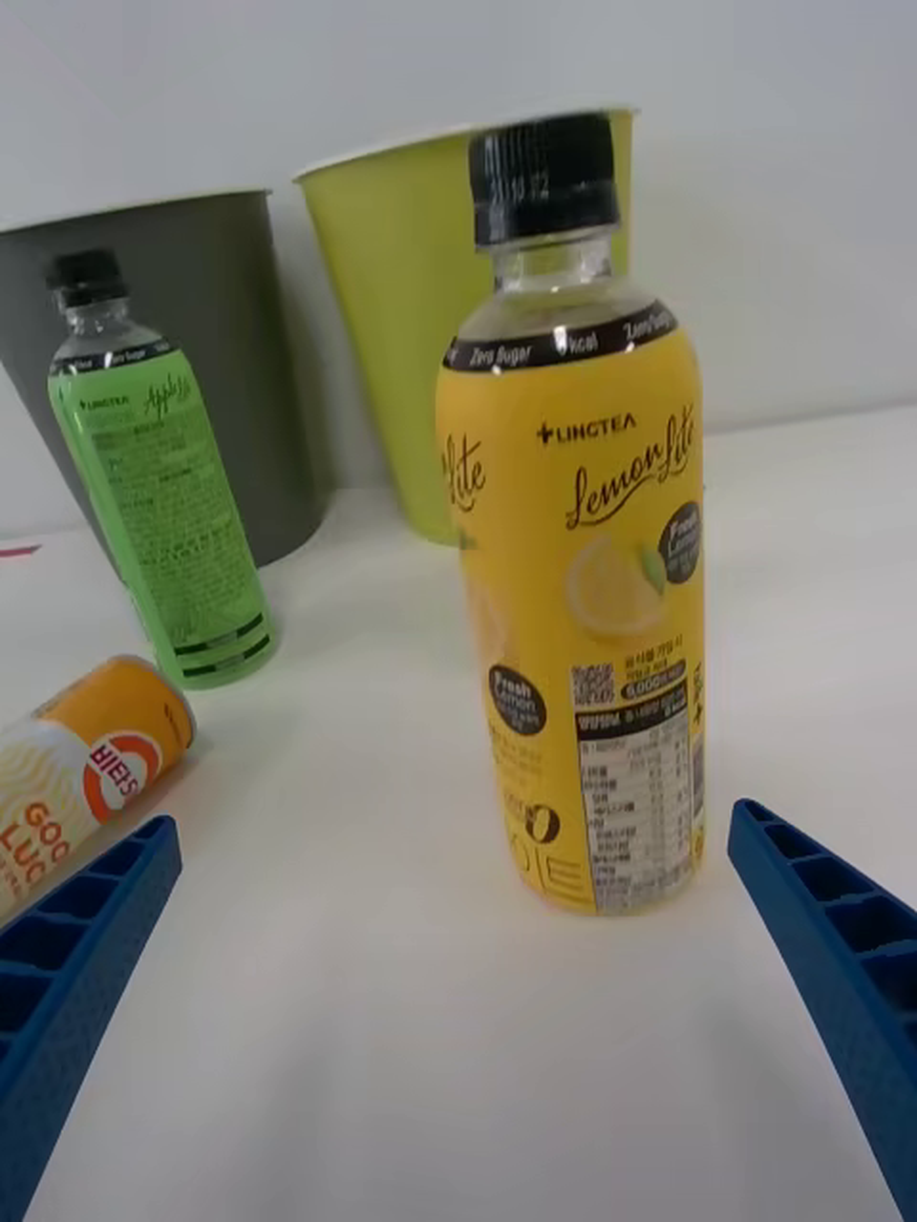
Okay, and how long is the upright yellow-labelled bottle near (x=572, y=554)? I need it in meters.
0.206 m.
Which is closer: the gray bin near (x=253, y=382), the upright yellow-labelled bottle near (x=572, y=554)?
The upright yellow-labelled bottle.
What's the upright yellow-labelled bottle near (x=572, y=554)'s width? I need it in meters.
0.059 m.
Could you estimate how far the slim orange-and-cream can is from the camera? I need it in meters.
0.281 m.
